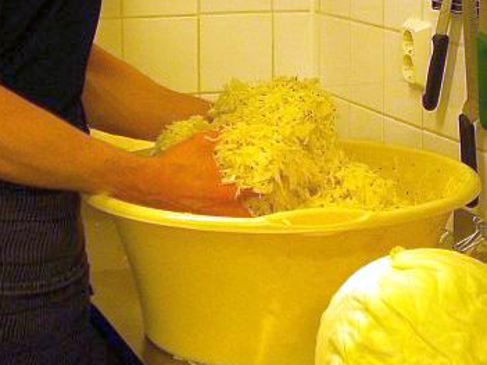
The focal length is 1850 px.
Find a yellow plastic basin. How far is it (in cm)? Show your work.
Pixel: (275, 262)
Edges: (144, 310), (477, 188)
Apparent size = √((477 − 144)² + (310 − 188)²) = 355 px
Real size ≈ 49.2 cm
Distance from the camera = focal length × real size / apparent size = 1850 × 49.2 / 355 = 256.4 cm
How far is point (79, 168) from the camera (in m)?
2.544
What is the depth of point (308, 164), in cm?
261.8
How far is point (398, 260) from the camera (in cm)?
233.1
